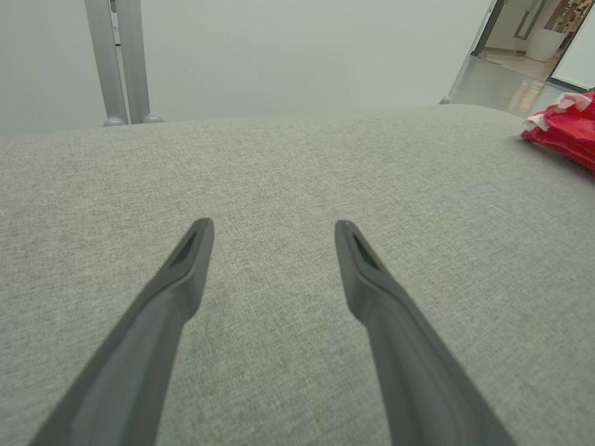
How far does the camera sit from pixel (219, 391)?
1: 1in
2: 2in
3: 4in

3

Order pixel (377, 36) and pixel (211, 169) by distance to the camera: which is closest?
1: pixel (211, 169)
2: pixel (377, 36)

1

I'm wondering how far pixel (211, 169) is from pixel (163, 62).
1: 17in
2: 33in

1

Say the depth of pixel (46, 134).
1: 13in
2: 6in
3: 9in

3

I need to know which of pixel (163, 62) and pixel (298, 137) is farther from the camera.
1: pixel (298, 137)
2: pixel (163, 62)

2

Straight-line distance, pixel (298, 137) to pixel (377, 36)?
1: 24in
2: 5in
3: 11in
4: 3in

1

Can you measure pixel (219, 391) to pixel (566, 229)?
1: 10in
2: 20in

1

